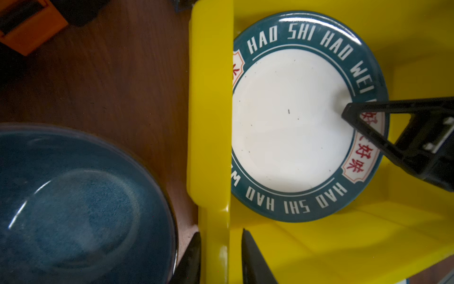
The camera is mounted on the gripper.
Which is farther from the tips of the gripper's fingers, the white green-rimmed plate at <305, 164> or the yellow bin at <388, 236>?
The yellow bin
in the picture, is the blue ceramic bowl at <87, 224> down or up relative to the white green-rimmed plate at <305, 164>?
Down
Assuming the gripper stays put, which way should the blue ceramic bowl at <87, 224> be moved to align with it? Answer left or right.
Right
